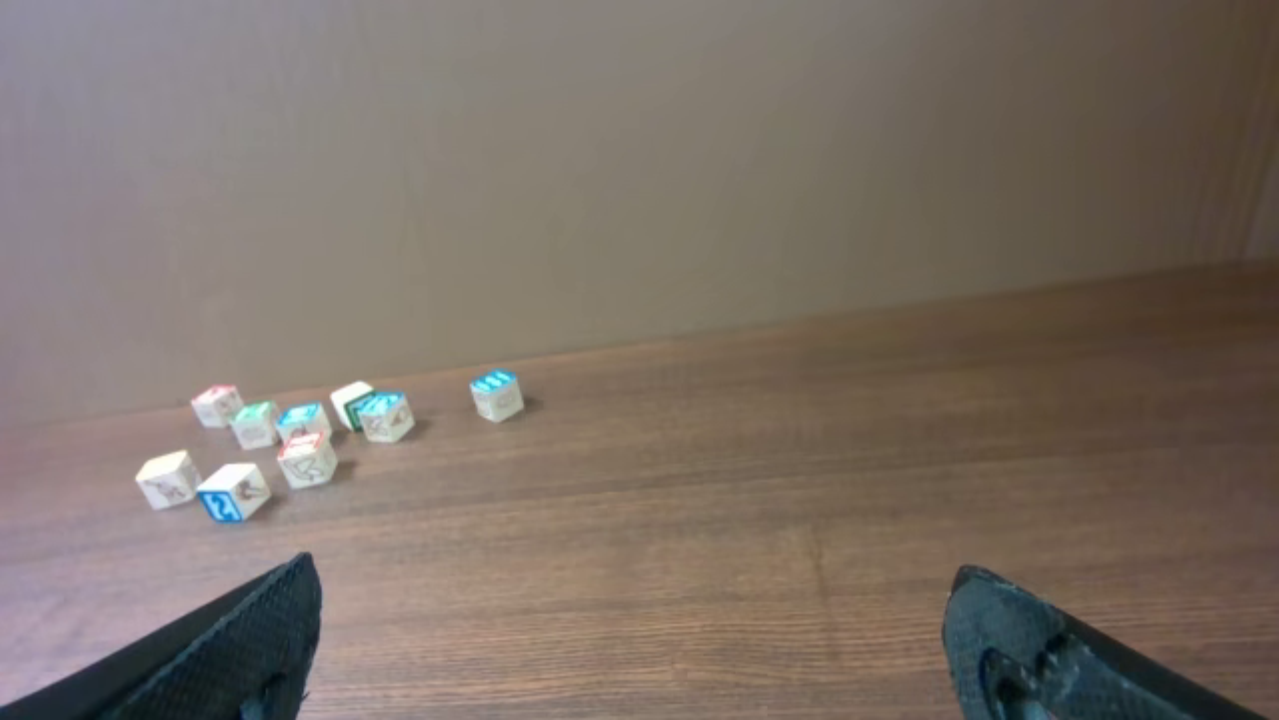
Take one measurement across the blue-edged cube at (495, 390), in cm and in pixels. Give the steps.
True size ≈ 4.1 cm
Edge pixels: (489, 372), (505, 419)
Size in the image = √((505 − 489)² + (419 − 372)²) = 50 px
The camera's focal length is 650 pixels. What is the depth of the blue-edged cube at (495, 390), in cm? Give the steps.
Distance = focal length × true size / size in the image = 650 × 4.1 / 50 = 53.3 cm
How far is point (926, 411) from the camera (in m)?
0.45
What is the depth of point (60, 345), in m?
0.66
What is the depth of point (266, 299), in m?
0.63
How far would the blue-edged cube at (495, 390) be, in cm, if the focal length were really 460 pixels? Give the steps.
Distance = focal length × true size / size in the image = 460 × 4.1 / 50 = 37.7 cm
